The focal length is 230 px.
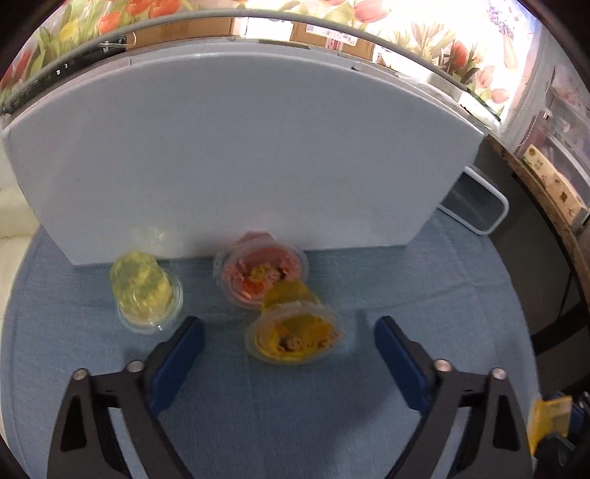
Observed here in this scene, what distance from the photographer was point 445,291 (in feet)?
0.533

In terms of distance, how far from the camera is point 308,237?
14.7cm

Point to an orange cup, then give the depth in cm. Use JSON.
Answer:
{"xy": [295, 339], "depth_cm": 9.7}

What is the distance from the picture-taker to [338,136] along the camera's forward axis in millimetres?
88

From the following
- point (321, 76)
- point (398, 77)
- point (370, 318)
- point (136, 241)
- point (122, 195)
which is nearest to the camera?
point (321, 76)

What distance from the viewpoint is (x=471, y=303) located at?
0.525ft

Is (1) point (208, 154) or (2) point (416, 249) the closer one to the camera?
(1) point (208, 154)

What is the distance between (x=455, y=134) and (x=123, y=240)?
204 millimetres

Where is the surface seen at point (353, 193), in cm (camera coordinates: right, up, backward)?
(3.4, 3.4, -12.0)

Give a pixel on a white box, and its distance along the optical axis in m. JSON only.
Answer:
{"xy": [240, 155], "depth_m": 0.088}

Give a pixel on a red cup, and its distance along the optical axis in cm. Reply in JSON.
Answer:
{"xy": [262, 273], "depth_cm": 11.4}

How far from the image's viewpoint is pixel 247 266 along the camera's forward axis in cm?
11.0

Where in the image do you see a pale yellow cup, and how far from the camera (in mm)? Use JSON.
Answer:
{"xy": [146, 291], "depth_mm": 102}

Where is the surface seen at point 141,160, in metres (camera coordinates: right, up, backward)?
(-0.064, 0.040, -0.075)

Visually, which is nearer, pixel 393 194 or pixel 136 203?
pixel 136 203

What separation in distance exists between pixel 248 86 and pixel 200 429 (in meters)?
0.153

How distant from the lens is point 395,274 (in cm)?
16.3

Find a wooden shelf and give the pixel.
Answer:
(545, 198)

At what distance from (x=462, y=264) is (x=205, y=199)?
0.239m

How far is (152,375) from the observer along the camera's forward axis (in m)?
0.063

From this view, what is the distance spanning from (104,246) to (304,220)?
0.425 feet

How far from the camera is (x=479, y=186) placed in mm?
188
